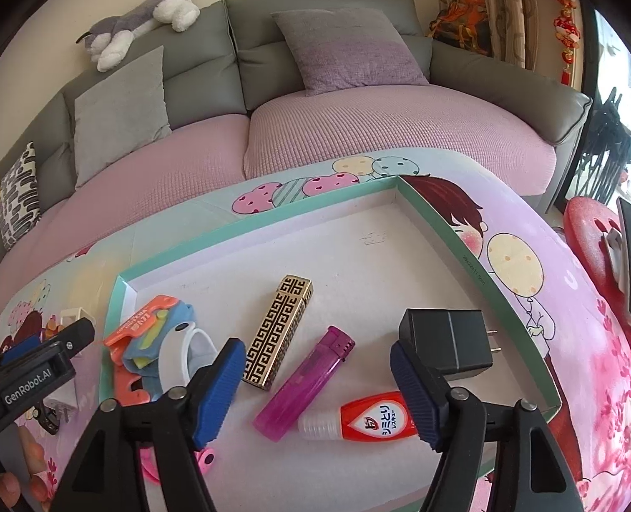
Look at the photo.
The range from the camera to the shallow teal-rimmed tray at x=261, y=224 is 21.9 centimeters.
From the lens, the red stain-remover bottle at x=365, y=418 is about 10.9 centimeters away.
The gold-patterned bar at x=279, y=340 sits 15.1 centimeters from the camera.
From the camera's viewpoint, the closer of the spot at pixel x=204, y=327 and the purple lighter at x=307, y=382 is the purple lighter at x=307, y=382.
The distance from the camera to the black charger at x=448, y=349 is 11.8 centimeters.
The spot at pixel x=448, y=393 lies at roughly 6.8 centimeters from the camera.
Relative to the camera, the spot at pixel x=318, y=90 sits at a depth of 60.1 centimeters.
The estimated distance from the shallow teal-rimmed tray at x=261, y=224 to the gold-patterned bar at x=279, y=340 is 10.7 centimeters.
